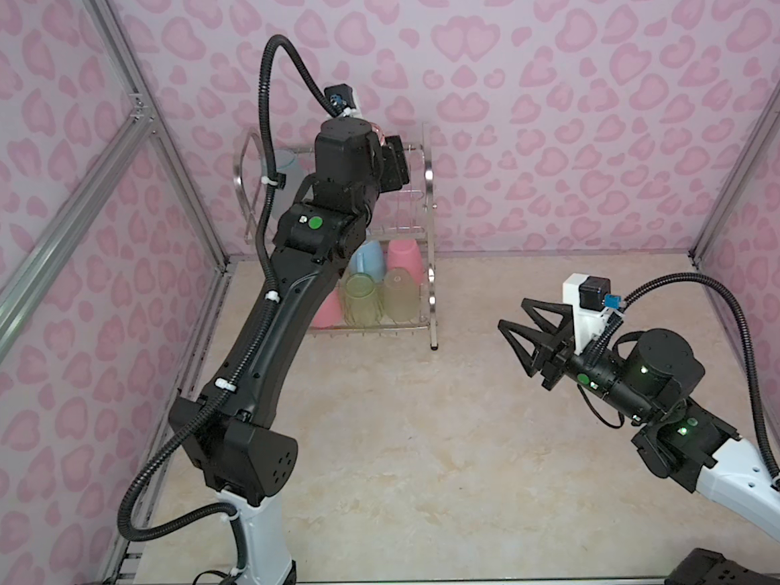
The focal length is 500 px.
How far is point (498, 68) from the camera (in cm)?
92.7
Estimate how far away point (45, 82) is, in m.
0.734
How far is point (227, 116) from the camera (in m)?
0.982
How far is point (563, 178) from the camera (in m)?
1.104
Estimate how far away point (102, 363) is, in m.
0.851
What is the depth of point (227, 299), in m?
1.167
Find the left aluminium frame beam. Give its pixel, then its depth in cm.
(139, 122), 90.7 cm
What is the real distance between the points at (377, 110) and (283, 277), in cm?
57.9
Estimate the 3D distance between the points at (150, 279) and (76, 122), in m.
0.314
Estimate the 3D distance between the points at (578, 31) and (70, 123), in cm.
84.5
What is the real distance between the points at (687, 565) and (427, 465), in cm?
42.3
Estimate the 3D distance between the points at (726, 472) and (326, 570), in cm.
60.7
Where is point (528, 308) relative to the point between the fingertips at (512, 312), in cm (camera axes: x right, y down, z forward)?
2.4, -0.6, 1.2
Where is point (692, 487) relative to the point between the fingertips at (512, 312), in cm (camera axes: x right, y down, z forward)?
17.5, 18.5, -13.1
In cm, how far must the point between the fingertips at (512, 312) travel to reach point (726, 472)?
29.8
